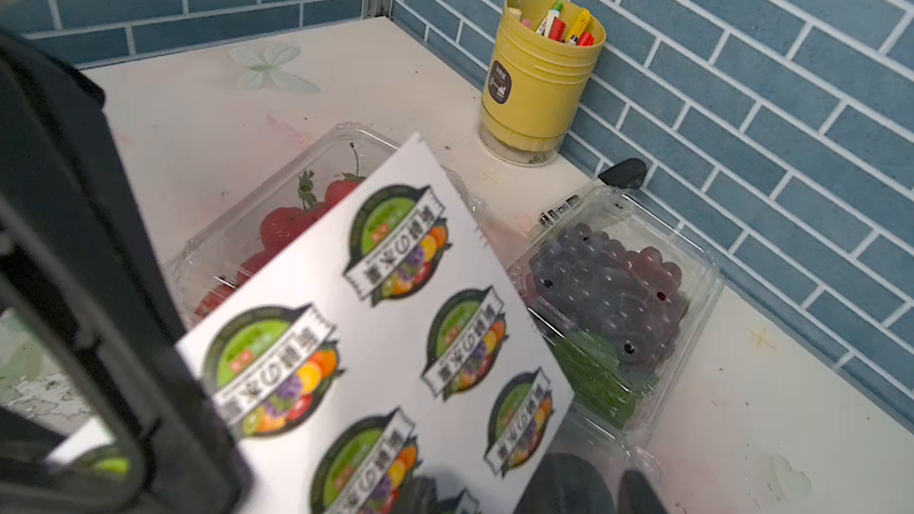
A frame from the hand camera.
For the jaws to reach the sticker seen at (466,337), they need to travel 1.0 centimetres to the left, 1.7 centimetres up and 2.0 centimetres forward.
